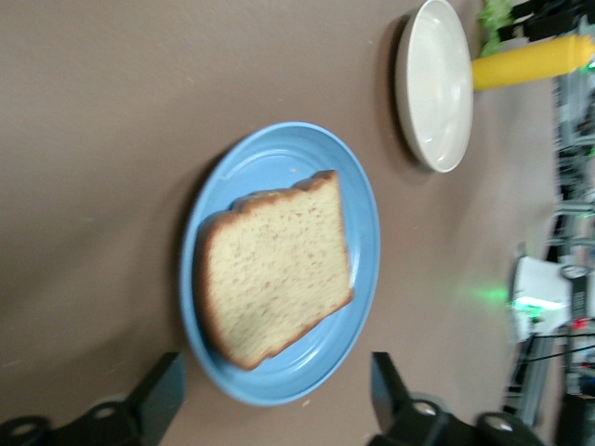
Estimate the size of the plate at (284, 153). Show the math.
Real size ≈ 19.1 cm
Edges: (279, 124), (279, 403)
Size in pixels = 403 - 124 = 279 px
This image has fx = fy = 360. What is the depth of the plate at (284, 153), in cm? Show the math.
Depth = focal length * real size / size in pixels = 360 * 19.1 / 279 = 24.6 cm
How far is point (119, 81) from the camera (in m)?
0.185
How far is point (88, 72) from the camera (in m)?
0.174
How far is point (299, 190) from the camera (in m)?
0.256
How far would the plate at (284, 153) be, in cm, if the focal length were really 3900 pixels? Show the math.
Depth = focal length * real size / size in pixels = 3900 * 19.1 / 279 = 267.0 cm
